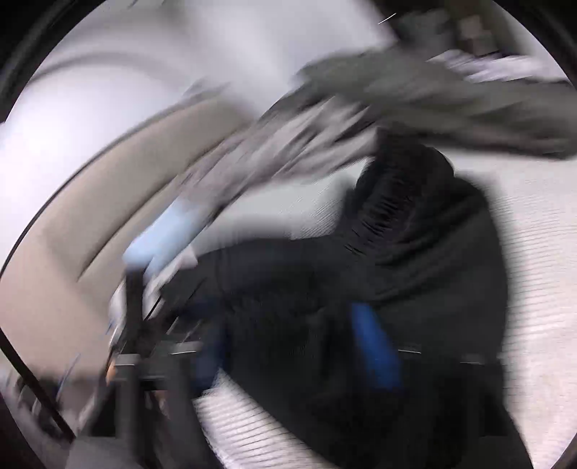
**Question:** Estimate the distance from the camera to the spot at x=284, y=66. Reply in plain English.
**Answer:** Somewhere near 1.275 metres.

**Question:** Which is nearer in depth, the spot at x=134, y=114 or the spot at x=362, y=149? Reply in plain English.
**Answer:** The spot at x=362, y=149 is closer.

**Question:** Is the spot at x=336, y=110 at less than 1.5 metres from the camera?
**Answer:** yes

